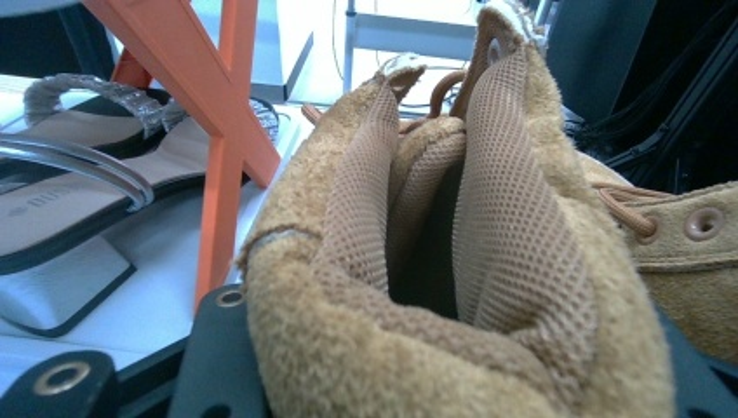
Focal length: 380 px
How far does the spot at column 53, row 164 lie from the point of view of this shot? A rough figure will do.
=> About 16 centimeters.
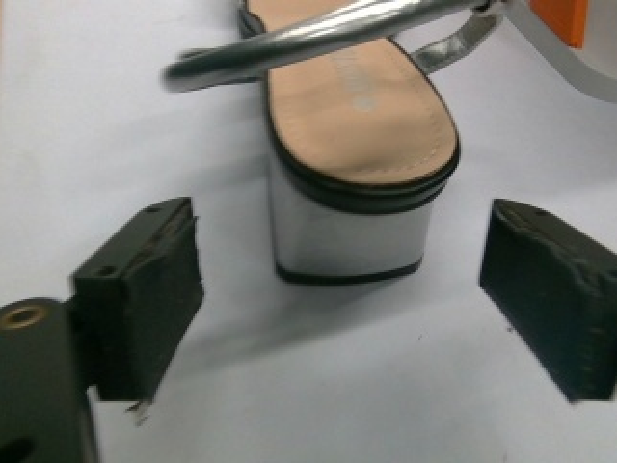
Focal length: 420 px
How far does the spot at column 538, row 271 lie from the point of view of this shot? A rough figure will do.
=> About 8 centimeters.
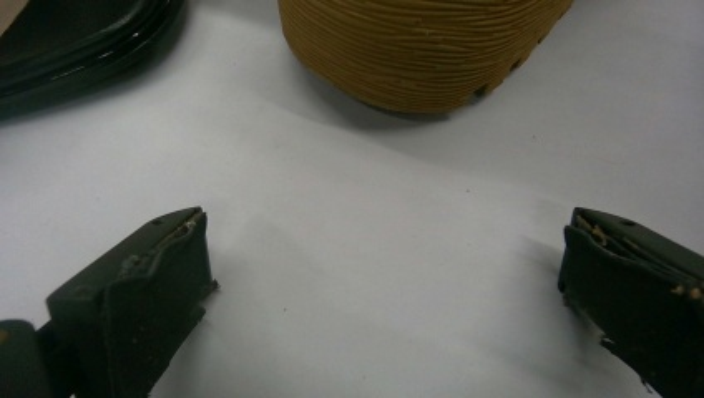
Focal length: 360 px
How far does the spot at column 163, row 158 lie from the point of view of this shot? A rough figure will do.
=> About 12 centimeters.
